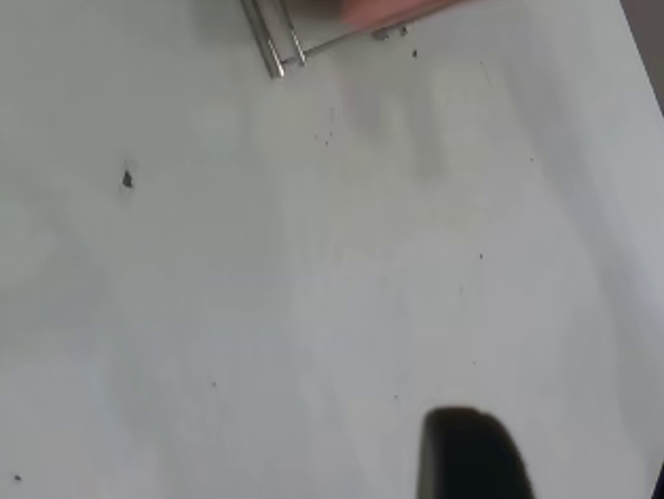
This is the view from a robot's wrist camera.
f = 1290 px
(1) Point column 149, row 273 is how far from the camera (mm)? No need to be exact. Number only.
Solution: 331
(2) Which object has the greater depth, point column 189, row 267 or point column 584, row 269?
Solution: point column 584, row 269
(3) depth of point column 178, row 11
(Unit: mm) No need to be exact. Number only.
Solution: 369
(4) How far does the camera sit from point column 466, row 130 (mm)? No need to be exact. Number only.
Solution: 526
(5) What is the true 3D distance from point column 297, row 138 to point column 466, row 130 (mm)? No need to be exact. Number only.
Solution: 134
(6) Estimate depth: point column 297, row 138. (Unit: mm) No need to be exact. Number only.
Solution: 410
